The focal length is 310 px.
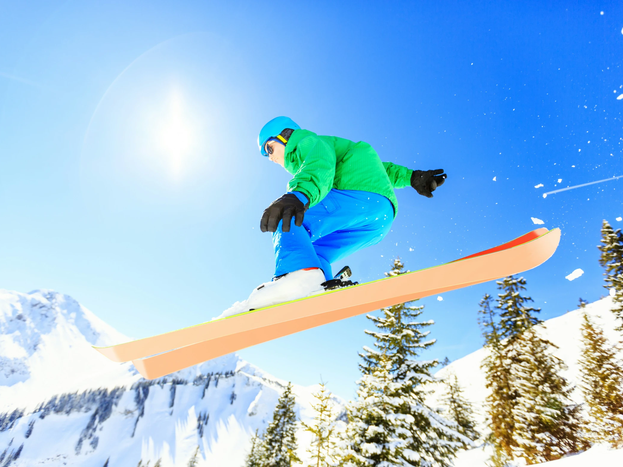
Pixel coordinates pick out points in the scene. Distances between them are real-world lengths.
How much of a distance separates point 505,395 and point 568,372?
1729 inches

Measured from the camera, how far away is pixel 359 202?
227 centimetres

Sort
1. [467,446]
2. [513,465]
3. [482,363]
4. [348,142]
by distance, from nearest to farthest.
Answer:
[348,142], [467,446], [513,465], [482,363]

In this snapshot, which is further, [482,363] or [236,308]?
[482,363]

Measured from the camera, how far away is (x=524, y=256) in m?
1.96

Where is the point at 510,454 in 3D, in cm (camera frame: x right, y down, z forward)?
(788, 877, 1220)

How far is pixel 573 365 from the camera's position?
4318cm

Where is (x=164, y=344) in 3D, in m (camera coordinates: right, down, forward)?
(-0.97, 0.73, 2.00)

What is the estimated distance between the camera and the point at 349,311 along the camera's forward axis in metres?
2.43

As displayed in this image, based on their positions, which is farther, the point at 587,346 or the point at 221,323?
the point at 587,346

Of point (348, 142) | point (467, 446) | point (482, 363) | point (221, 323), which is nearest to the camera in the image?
point (221, 323)

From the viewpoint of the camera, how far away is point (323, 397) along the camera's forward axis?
13739mm

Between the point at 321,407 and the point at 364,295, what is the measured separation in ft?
44.6

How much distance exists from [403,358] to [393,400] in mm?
1415

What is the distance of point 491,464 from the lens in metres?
12.4

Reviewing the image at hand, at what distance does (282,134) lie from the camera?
99.7 inches

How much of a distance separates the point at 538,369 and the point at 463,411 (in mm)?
13274

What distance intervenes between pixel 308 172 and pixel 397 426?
8.53m

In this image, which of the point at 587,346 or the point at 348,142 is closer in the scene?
the point at 348,142

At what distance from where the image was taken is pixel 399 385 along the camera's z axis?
27.5ft

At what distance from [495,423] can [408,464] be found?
791 centimetres

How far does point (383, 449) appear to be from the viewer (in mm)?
7851

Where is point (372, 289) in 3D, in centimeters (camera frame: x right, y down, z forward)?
(40, 37, 200)
